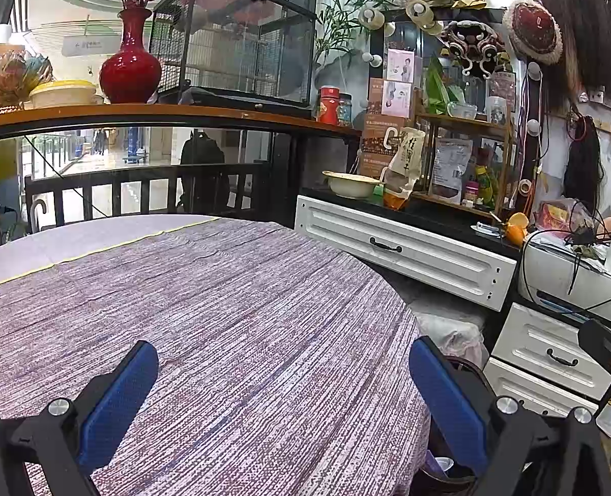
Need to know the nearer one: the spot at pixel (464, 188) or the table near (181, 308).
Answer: The table near (181, 308).
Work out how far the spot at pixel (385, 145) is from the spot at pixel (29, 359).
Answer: About 123.8 centimetres.
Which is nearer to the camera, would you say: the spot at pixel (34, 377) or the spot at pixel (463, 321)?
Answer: The spot at pixel (34, 377).
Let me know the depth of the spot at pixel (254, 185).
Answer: About 175.6 centimetres.
